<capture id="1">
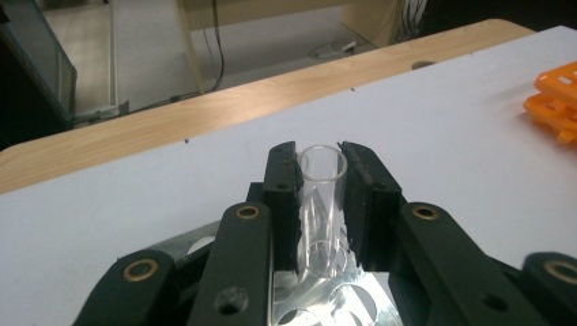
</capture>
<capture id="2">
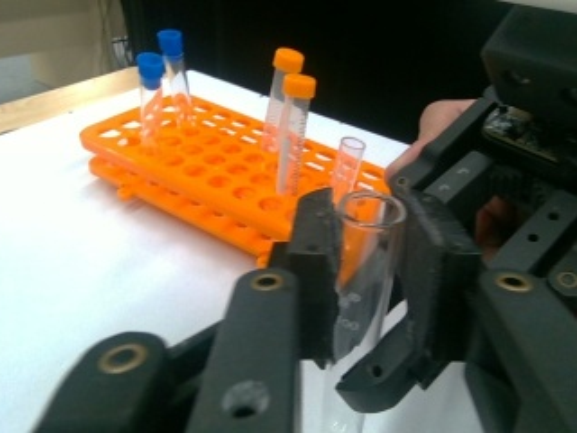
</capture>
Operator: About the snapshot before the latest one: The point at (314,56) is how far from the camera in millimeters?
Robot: 1794
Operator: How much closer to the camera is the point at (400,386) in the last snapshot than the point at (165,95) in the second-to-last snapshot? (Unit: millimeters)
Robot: 1485
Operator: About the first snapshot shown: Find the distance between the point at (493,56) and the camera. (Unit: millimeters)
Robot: 406
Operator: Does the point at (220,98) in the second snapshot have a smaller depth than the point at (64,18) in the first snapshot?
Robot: yes
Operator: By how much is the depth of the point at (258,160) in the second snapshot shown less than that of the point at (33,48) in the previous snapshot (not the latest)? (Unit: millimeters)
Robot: 847
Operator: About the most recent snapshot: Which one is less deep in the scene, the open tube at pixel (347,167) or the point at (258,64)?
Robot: open tube at pixel (347,167)
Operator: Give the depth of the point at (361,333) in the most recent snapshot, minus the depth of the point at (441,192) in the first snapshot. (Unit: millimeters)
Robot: -153
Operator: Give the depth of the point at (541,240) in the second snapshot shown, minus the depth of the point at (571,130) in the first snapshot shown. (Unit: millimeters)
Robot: -163
